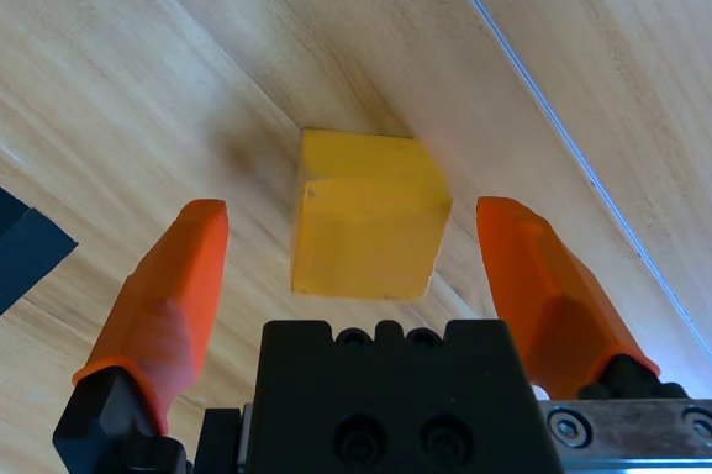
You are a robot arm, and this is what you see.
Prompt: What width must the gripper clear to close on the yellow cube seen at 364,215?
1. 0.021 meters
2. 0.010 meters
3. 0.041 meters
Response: 3

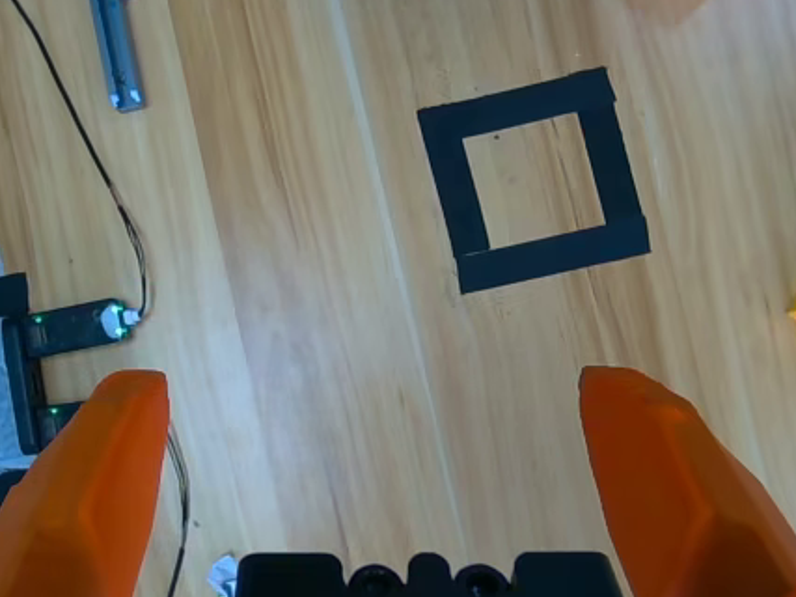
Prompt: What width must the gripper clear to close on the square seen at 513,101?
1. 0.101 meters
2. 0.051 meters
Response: 1

